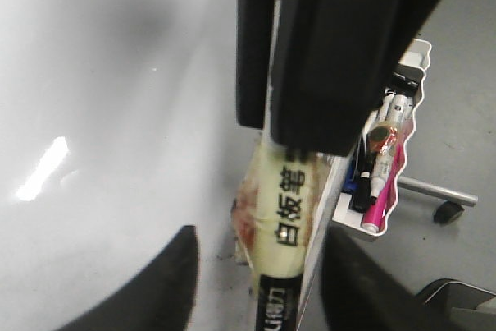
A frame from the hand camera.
What's the z-distance of the small tray at (384, 181) from the camera? A rough figure will do. Don't use digits.
Answer:
Thirty-eight centimetres.
So is the small tray at (384, 181) left of the fingers, or right of them?
Answer:
Right.
